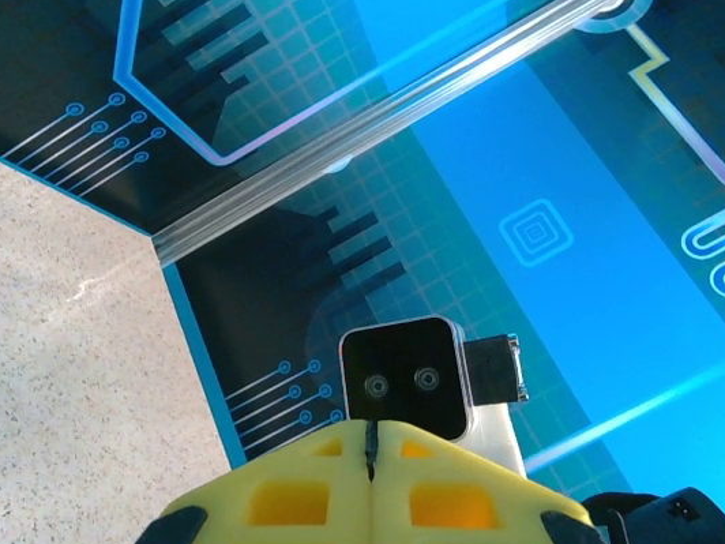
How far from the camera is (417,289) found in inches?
28.45

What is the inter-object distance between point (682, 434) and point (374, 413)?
0.563 metres

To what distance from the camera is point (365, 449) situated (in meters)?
0.079

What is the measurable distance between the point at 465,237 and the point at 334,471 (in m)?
0.669

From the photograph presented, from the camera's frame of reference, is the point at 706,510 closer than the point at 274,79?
Yes

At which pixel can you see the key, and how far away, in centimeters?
(368, 446), 8.0 centimeters

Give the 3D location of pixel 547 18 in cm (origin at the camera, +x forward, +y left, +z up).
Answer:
(73.3, -26.1, 35.8)

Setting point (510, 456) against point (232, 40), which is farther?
point (232, 40)

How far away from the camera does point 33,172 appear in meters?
0.601

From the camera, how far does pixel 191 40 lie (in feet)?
1.799

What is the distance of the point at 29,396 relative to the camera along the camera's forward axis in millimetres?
423

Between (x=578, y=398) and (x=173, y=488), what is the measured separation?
1.517 ft

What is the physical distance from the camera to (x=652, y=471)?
596 millimetres

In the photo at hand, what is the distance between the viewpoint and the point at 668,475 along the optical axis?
23.24 inches

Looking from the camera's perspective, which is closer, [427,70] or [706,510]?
[706,510]

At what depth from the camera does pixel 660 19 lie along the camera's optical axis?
714 millimetres

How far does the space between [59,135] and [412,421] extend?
1.858 feet

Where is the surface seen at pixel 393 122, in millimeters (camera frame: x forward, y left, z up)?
(773, -45, 220)
